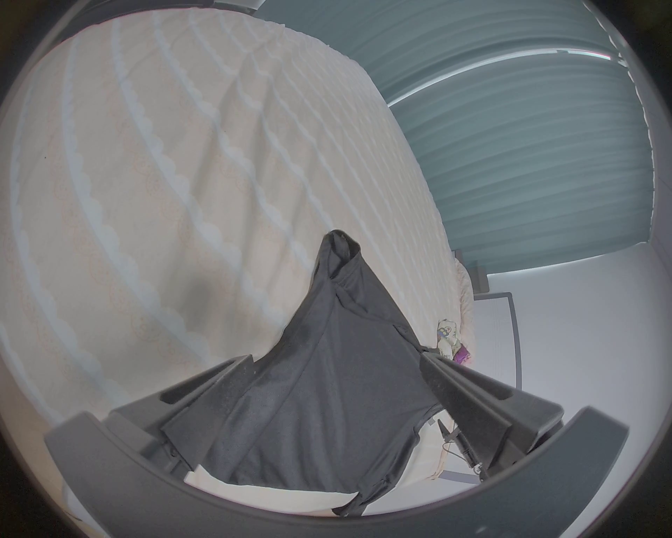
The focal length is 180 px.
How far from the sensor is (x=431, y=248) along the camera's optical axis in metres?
0.739

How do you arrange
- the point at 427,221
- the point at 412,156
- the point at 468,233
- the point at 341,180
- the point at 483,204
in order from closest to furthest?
1. the point at 341,180
2. the point at 427,221
3. the point at 412,156
4. the point at 483,204
5. the point at 468,233

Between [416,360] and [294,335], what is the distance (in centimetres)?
38.7

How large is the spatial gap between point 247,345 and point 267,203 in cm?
15.0

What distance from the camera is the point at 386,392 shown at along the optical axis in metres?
0.310

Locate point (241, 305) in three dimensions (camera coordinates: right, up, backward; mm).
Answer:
(-87, -34, -156)

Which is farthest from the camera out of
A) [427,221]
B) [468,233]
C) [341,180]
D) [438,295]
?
[468,233]

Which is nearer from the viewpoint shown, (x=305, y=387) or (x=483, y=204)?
(x=305, y=387)

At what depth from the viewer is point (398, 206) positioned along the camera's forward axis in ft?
1.646

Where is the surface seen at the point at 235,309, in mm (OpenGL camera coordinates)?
(-91, -37, -150)

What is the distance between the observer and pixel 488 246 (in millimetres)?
1388

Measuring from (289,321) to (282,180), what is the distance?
173 millimetres

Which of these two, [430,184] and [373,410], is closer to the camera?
[373,410]

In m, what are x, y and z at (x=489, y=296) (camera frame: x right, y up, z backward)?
(1.400, -0.249, -1.342)

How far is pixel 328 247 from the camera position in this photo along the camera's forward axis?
249mm

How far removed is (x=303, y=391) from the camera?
182mm

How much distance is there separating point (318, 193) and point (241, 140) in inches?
5.01

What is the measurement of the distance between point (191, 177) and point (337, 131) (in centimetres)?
32.0

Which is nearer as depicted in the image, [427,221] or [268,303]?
[268,303]

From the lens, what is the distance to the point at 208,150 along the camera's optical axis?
0.142 metres

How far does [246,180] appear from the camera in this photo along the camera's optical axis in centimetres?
17.2

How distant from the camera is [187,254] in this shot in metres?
0.126

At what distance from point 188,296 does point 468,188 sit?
1.687m
